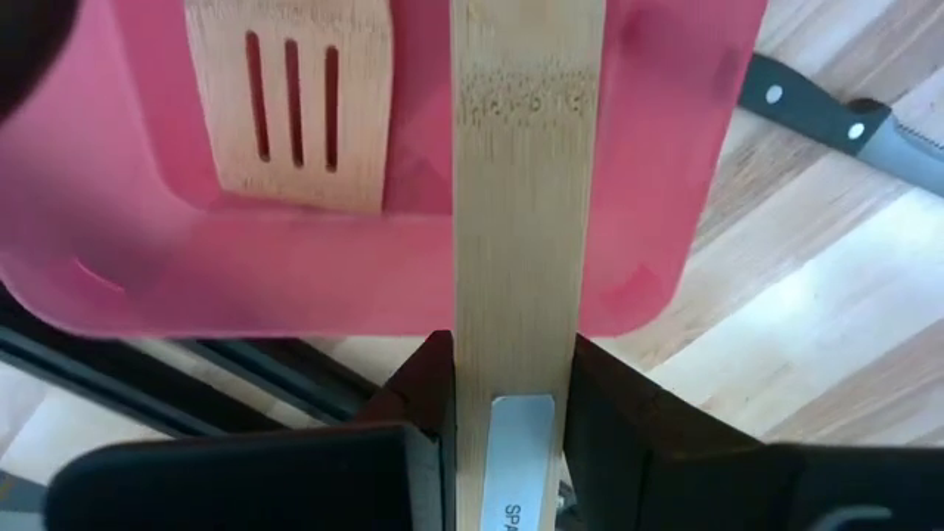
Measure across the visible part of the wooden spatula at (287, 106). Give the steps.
Physical size ~ 6.1 cm
Endpoints: (204, 106), (390, 106)
Size in pixels = 390 - 204 = 186 px
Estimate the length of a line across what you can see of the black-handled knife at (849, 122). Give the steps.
Physical size ~ 2.0 cm
Endpoints: (837, 149), (860, 99)
Size in pixels = sqrt((860 - 837)**2 + (149 - 99)**2) = 55 px
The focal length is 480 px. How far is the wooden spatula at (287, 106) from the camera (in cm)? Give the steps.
Distance = focal length * physical size / size in pixels = 480 * 6.1 / 186 = 15.7 cm
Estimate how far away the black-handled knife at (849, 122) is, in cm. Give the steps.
Distance = focal length * physical size / size in pixels = 480 * 2.0 / 55 = 17.5 cm
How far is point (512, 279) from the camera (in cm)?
8.1
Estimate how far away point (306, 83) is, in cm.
15.2
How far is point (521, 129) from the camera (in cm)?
7.3
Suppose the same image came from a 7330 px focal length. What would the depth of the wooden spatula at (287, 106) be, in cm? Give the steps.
Distance = focal length * physical size / size in pixels = 7330 * 6.1 / 186 = 240.4 cm
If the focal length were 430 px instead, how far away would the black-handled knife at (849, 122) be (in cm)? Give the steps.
Distance = focal length * physical size / size in pixels = 430 * 2.0 / 55 = 15.6 cm
